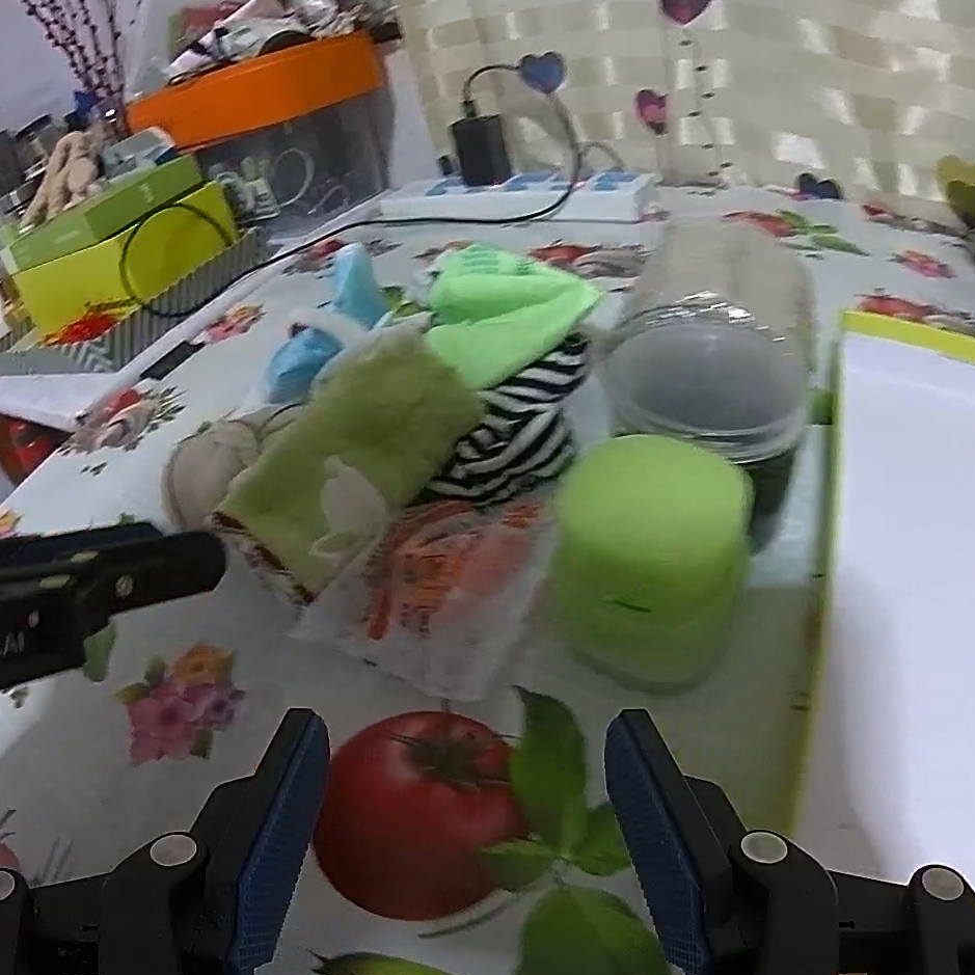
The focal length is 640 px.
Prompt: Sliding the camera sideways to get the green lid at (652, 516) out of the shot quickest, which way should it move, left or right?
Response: left

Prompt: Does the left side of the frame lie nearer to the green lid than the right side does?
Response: no

